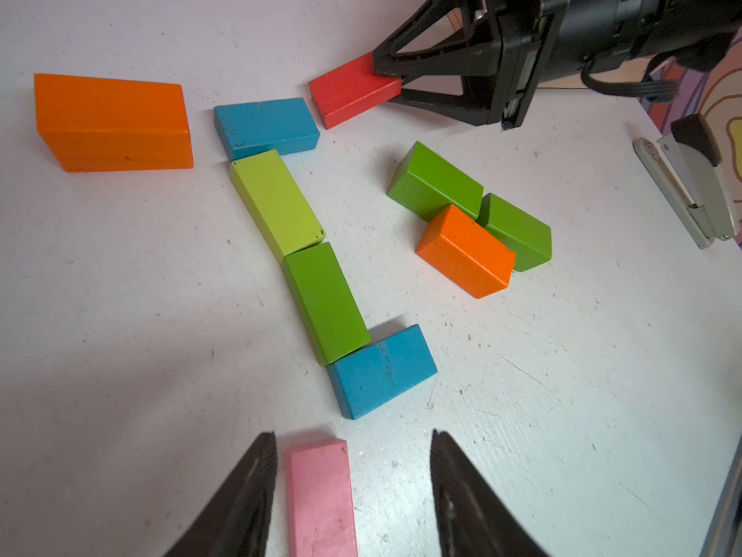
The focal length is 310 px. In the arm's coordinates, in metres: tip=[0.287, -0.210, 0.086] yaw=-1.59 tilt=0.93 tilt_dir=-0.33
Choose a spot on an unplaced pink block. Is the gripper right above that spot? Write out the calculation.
Unplaced pink block: pixel (321, 497)
Going straight down, the gripper lands at: (295, 435)
Offset right in the picture ≈ 0.009 m
Offset up in the picture ≈ -0.023 m
Picture right, in the arm's axes = (cos(yaw), sin(yaw)) = (cos(-1.59), sin(-1.59)) = (-0.019, -1.000)
Picture up, in the arm's axes = (-sin(yaw), cos(yaw)) = (1.000, -0.019)
Move = offset right × picture right + offset up × picture up = 0.009 × (-0.019, -1.000) + (-0.023) × (1.000, -0.019) = (-0.023, -0.009) m
Goal = tip + move = (0.287, -0.210) + (-0.023, -0.009) = (0.264, -0.219) m
Distance to move = √((-0.023)² + (-0.009)²) = 0.025 m
Lined up (within 0.02 m)? 0.025 ≥ 0.02, so no
